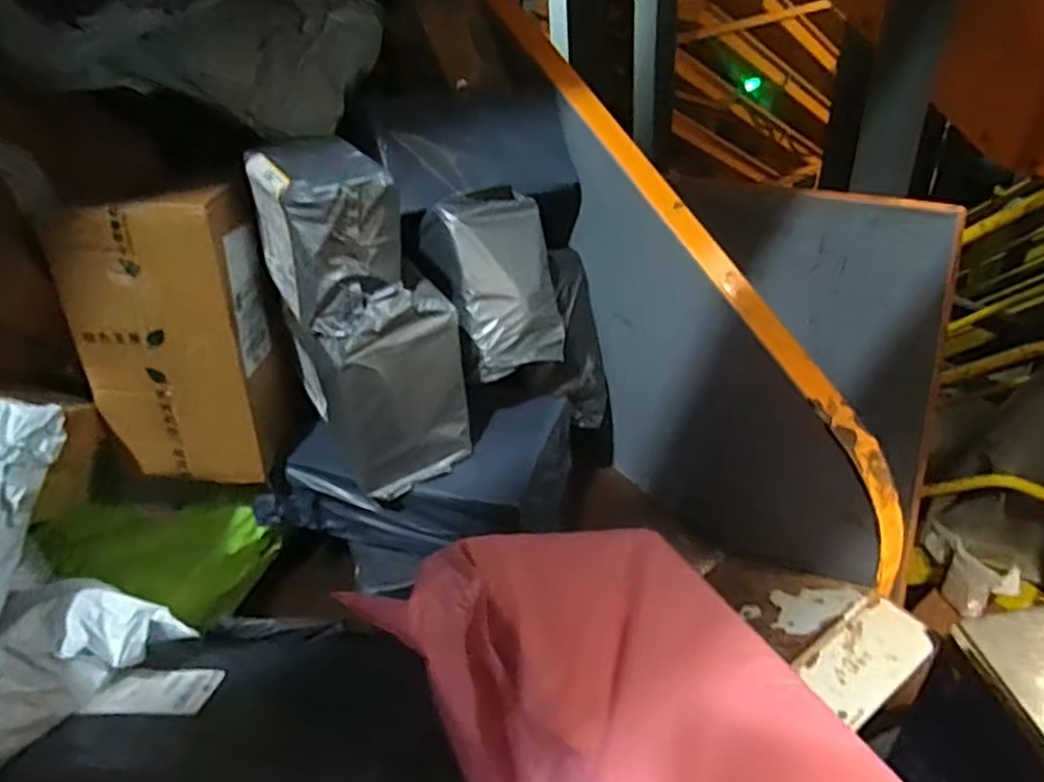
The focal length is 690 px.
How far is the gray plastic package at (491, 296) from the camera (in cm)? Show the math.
Edge pixels: (463, 192), (505, 378)
Real span ≈ 19.2 cm
Span in the image = √((505 - 463)² + (378 - 192)²) = 191 px
Depth = focal length × real span / span in the image = 690 × 19.2 / 191 = 69.4 cm
